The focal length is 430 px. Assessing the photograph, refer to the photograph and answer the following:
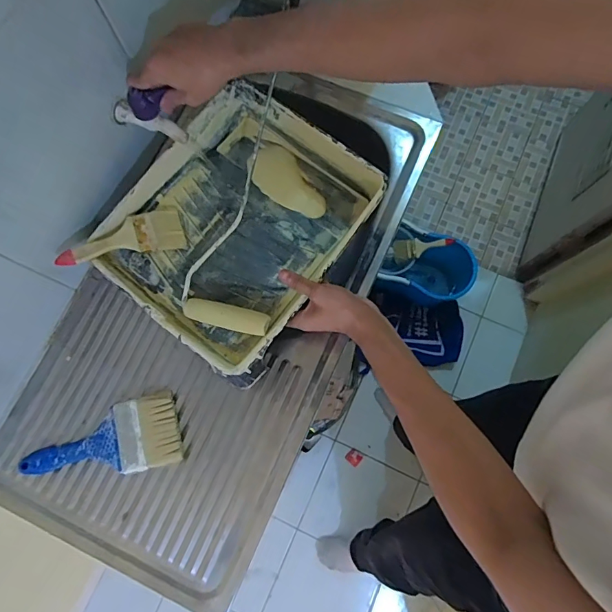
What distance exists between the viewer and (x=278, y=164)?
65.7 centimetres

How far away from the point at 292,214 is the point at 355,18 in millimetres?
311

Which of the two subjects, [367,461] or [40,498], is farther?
[367,461]

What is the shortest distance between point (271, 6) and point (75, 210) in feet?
1.676

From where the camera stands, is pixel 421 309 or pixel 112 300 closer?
pixel 112 300

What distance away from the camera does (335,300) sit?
1.702 feet

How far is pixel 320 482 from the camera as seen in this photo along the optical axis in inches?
53.55

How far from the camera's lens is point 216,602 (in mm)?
554

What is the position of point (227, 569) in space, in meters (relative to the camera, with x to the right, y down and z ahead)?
(-0.103, 0.347, 0.560)

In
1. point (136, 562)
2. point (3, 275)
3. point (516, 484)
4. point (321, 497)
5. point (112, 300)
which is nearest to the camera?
point (516, 484)

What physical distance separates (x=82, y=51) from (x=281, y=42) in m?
0.257

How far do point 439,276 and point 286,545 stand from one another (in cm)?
103.8

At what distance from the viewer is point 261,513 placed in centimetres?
57.5

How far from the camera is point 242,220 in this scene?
0.619 metres

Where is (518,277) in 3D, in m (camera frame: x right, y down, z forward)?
(0.725, -0.097, 1.451)

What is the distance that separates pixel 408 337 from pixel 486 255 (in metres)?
0.438

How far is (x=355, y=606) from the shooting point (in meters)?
1.315

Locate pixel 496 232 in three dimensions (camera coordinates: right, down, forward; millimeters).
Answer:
(705, -274, 1580)

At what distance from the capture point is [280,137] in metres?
0.660

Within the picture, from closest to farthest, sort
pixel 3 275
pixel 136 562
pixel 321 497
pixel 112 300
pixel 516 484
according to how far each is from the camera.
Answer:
pixel 516 484, pixel 3 275, pixel 136 562, pixel 112 300, pixel 321 497

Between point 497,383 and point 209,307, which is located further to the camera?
point 497,383

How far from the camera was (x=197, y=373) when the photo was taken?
623 millimetres

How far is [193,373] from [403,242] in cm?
92.5
